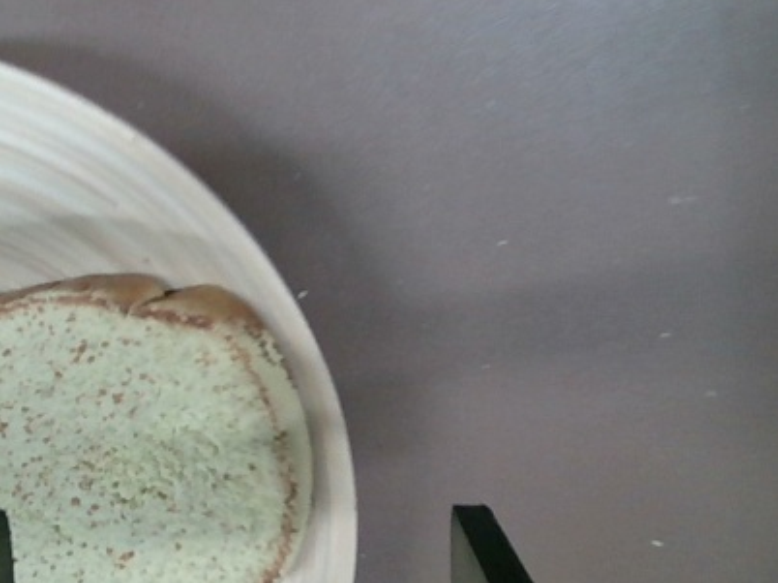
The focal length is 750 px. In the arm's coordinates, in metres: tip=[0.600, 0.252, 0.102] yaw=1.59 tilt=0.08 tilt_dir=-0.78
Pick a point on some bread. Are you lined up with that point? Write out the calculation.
Bread: pixel (84, 450)
Going straight down, the gripper lands at: (254, 413)
Gap right in the image ≈ -0.055 m
Gap up in the image ≈ -0.017 m
Image right, in the arm's axes = (cos(yaw), sin(yaw)) = (cos(1.59), sin(1.59)) = (-0.019, 1.000)
Image up, in the arm's axes = (-sin(yaw), cos(yaw)) = (-1.000, -0.019)
Move = gap right × image right + gap up × image up = -0.055 × (-0.019, 1.000) + (-0.017) × (-1.000, -0.019) = (0.018, -0.055) m
Goal = tip + move = (0.600, 0.252) + (0.018, -0.055) = (0.618, 0.197) m
Length of the move = √(0.018² + (-0.055)²) = 0.058 m
Lined up (within 0.02 m)? 0.058 ≥ 0.02, so no
